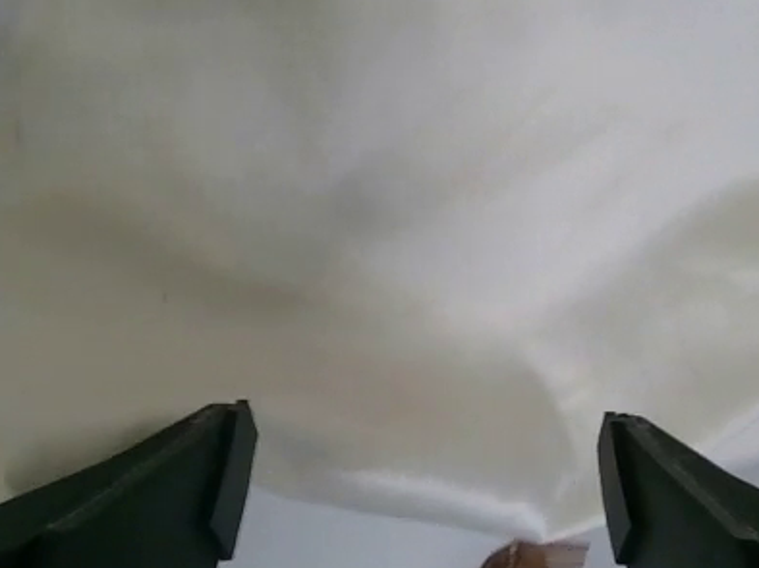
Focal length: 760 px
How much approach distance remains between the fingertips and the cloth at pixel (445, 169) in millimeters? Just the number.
109
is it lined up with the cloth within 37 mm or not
Yes
